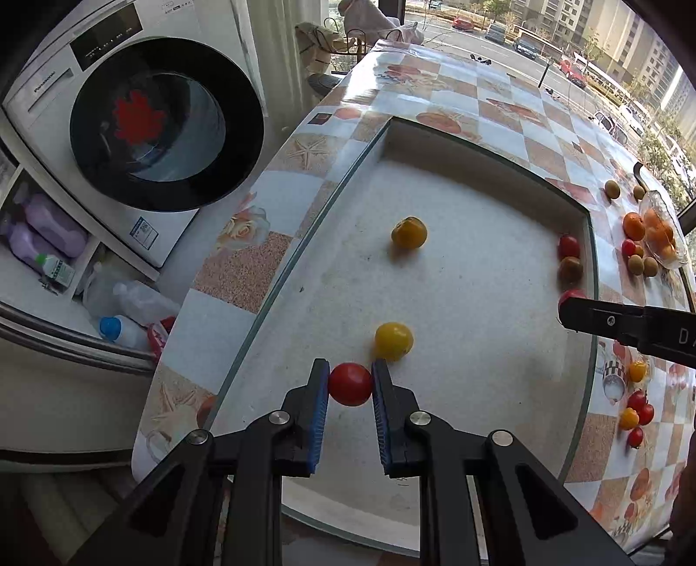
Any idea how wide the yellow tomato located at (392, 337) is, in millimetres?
22 mm
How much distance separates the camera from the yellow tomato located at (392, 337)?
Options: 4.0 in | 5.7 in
5.7 in
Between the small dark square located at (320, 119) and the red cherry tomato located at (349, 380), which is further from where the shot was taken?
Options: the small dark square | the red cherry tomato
the small dark square
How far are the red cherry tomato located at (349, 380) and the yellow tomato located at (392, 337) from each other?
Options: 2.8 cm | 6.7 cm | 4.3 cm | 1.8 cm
4.3 cm
